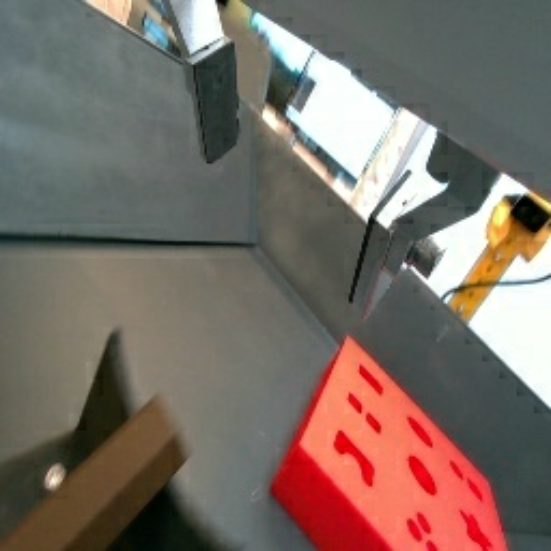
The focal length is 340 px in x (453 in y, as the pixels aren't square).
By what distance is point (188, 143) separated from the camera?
50.4 cm

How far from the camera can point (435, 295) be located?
516 millimetres

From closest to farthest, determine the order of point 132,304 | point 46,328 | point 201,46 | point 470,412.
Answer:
point 201,46, point 46,328, point 132,304, point 470,412

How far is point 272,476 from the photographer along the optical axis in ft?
1.00

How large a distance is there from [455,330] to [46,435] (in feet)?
1.68

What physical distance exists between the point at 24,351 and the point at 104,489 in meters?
0.14

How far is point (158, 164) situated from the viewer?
451 millimetres

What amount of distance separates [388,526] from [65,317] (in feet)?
0.98

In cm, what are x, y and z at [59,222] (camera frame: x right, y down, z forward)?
(-21.2, -4.0, 33.6)

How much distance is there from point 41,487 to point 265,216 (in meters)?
0.50

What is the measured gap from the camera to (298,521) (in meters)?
0.29

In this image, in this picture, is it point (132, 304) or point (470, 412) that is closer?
point (132, 304)

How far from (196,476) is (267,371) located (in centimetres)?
15.6

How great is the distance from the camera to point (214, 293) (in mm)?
448

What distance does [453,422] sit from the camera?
49.1cm

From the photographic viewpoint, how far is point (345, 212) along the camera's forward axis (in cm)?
58.2

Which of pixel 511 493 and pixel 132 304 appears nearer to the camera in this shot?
pixel 132 304

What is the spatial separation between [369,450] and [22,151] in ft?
1.29

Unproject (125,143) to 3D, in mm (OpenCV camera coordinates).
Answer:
(-176, -122, 410)

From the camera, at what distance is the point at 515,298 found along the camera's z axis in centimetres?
180.7

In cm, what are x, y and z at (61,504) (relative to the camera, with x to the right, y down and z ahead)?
(-9.1, 7.6, 14.6)

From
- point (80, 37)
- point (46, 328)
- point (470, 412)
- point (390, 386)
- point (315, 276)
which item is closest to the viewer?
point (46, 328)

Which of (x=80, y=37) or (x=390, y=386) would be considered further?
(x=390, y=386)
